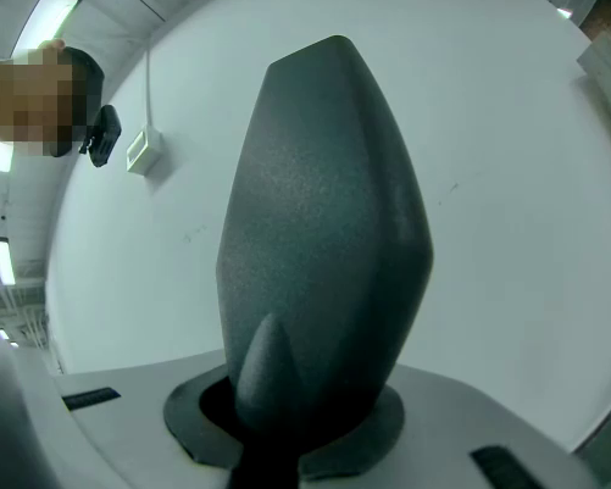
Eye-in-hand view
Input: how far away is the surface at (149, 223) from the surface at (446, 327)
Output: 56.0cm.
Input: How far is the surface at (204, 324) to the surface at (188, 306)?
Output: 4.7cm.
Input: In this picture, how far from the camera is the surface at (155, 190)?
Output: 32.2cm.
